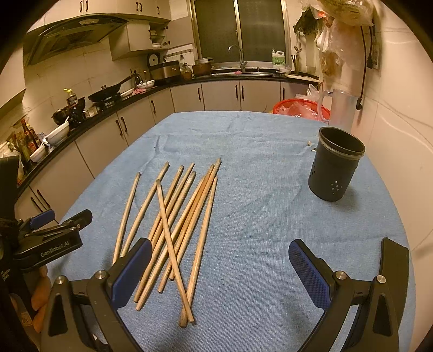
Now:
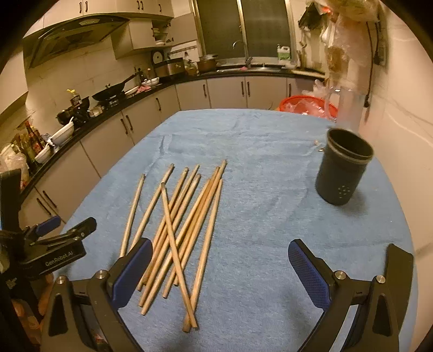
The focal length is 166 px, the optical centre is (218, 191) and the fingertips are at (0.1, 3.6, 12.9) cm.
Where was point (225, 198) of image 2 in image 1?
[220, 195]
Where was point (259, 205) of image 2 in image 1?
[253, 201]
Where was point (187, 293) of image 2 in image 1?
[183, 288]
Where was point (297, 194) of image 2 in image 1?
[290, 191]
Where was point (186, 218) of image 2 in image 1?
[181, 214]
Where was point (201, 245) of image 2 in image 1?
[197, 240]
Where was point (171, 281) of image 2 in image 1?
[167, 275]
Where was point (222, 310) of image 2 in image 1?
[219, 304]
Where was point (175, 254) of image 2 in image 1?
[170, 248]
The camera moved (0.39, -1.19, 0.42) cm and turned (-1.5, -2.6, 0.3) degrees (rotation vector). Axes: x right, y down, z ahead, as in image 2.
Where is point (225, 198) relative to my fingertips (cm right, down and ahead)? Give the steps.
In image 1: (220, 195)
Lens distortion: small
Corrected for the turn = (220, 195) rotated by (1.5, 2.6, -0.3) degrees = (228, 191)
Disparity in y = 191 − 198 = -7 px, too small to triangulate
Estimated depth ≈ 25.7 cm
Right of the camera = (x − centre x) × depth / focal length = (225 − 218) × 25.7 / 166 = 1.1 cm
Down from the camera = (y − centre y) × depth / focal length = (198 − 191) × 25.7 / 166 = 1.1 cm
From the fingertips = (right, down, depth) − fingertips = (1.1, 1.1, 25.7) − (0.1, 3.6, 12.9) = (1.0, -2.5, 12.8) cm
Between the fingers? no
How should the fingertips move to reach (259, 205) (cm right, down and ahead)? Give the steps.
In image 1: (253, 201)
Lens distortion: small
Corrected for the turn = (253, 201) rotated by (1.5, 2.6, -0.3) degrees = (261, 197)
Disparity in y = 197 − 205 = -8 px, too small to triangulate
Estimated depth ≈ 23.8 cm
Right of the camera ≈ 6.0 cm
Down from the camera ≈ 2.1 cm
From the fingertips = (right, down, depth) − fingertips = (6.0, 2.1, 23.8) − (0.1, 3.6, 12.9) = (5.9, -1.5, 10.9) cm
Between the fingers? no
